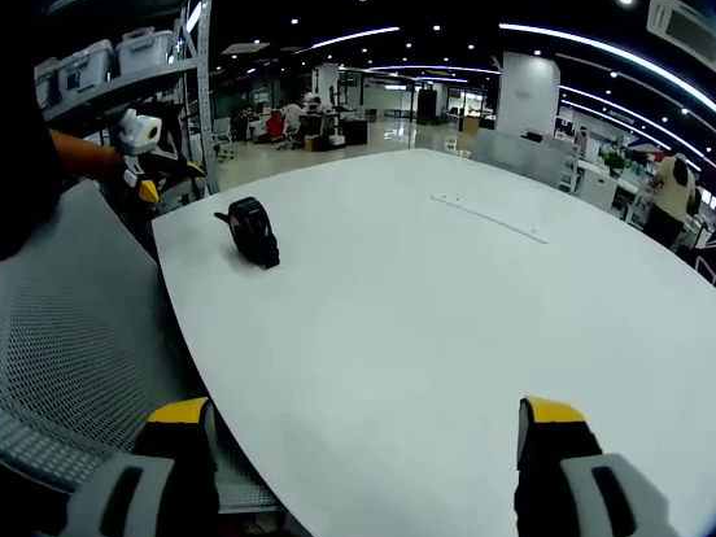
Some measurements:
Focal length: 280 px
The z-distance from the camera to the tape measure at pixel (x=254, y=231) is 37 cm.
Between point (x=170, y=363) and point (x=215, y=70), the more distant from the lens is point (x=215, y=70).
The z-distance from the camera to point (x=428, y=94) is 504 cm.
Point (x=410, y=109) appears at a camera distance of 519 cm.
Point (x=494, y=267) lies at roughly 39 cm from the camera.
Point (x=167, y=263) has a depth from the camera of 40 cm.
